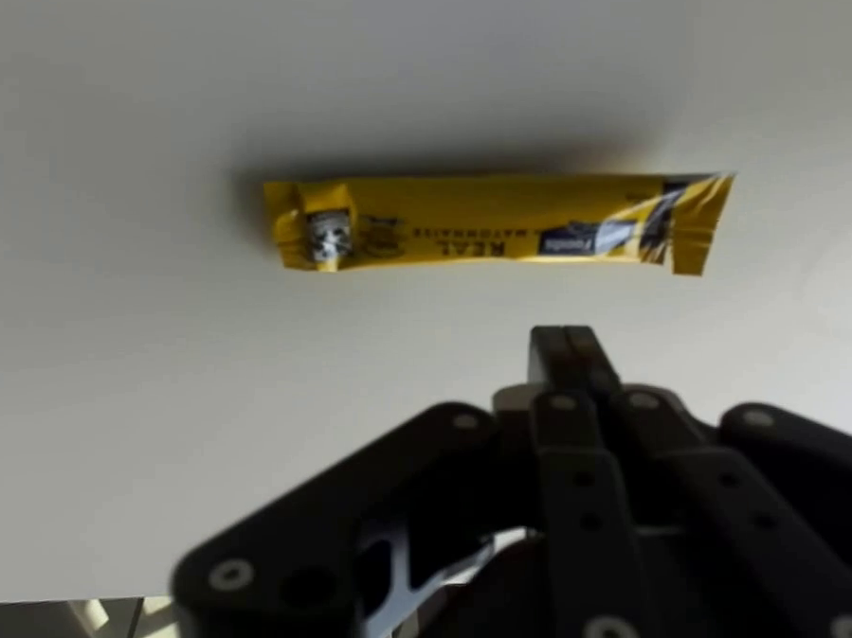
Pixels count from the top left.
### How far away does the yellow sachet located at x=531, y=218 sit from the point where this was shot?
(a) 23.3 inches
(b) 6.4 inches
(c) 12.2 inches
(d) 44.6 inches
b

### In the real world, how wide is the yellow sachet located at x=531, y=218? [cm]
2.0 centimetres

